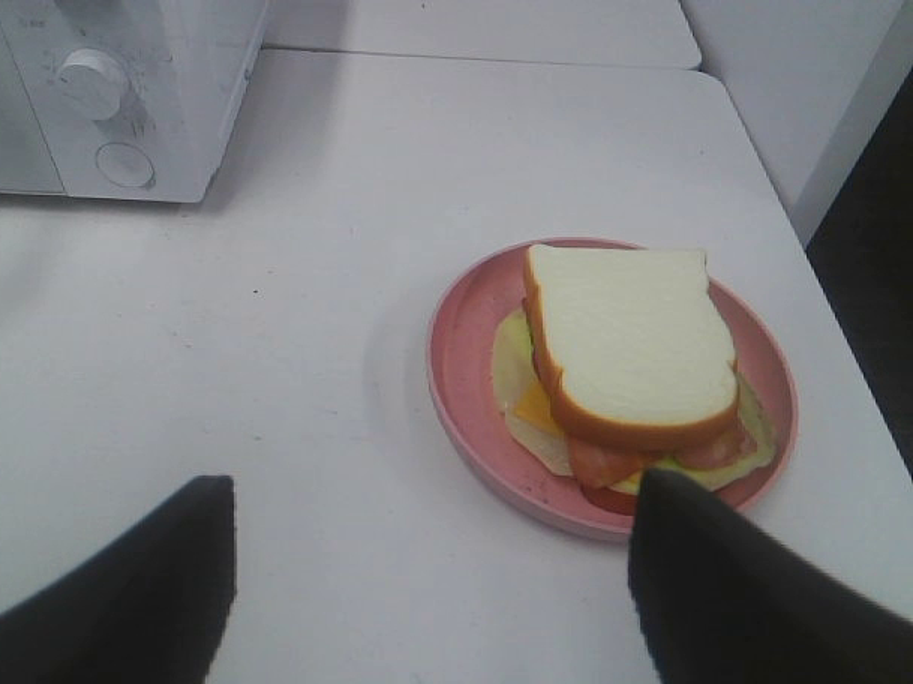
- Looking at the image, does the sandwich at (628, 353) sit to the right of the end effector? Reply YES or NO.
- YES
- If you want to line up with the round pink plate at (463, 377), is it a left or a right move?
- Relative to the end effector, the round pink plate at (463, 377) falls on the right.
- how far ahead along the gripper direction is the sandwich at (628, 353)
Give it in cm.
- The remaining forward travel before the fingers are even with the sandwich at (628, 353) is 26.4 cm.
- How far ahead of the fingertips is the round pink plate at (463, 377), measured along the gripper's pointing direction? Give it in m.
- For the fingertips to be even with the round pink plate at (463, 377), the arm must advance 0.296 m.
